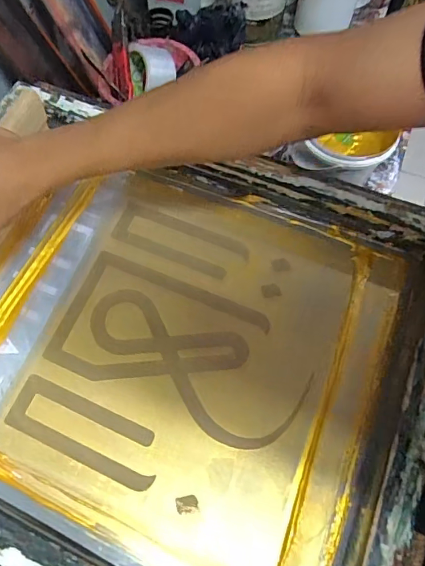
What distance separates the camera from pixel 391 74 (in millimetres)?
289

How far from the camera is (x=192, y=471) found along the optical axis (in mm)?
400

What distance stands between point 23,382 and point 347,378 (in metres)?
0.316

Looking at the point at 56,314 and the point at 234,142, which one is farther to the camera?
the point at 56,314

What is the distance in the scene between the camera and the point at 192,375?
434mm

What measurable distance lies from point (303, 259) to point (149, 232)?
17.3cm

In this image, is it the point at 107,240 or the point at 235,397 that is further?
the point at 107,240

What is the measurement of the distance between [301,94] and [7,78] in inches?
20.60

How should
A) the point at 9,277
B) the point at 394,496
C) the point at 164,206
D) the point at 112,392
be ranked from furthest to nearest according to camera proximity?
the point at 164,206
the point at 9,277
the point at 112,392
the point at 394,496

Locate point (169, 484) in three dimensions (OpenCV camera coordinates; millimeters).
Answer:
(-41, 183, 393)

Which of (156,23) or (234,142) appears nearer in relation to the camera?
(234,142)

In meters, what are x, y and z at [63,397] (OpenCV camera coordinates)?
(-0.149, 0.114, 0.415)

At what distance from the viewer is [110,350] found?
43.8 cm

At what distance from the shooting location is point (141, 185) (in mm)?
512

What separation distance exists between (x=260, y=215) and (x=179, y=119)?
0.203 meters

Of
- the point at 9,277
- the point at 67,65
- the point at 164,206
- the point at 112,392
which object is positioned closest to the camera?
the point at 112,392

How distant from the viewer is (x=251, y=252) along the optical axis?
495mm

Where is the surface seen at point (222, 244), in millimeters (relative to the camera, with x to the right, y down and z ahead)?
(7, -42, 497)

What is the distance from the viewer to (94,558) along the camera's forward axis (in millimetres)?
362

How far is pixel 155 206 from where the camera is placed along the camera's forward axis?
51.0cm

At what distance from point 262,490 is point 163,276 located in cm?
22.9

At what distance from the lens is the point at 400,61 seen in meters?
0.283

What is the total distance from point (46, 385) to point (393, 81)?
0.380 m
